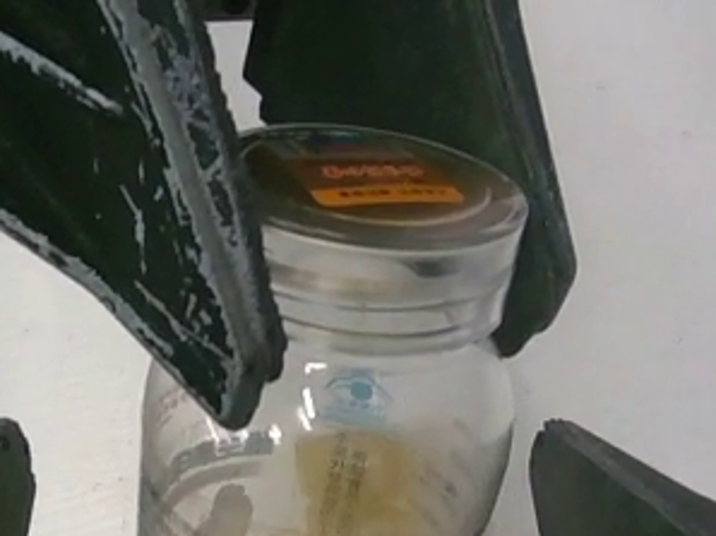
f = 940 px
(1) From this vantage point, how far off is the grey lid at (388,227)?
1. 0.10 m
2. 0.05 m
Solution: 1
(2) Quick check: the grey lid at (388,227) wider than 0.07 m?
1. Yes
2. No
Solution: 2
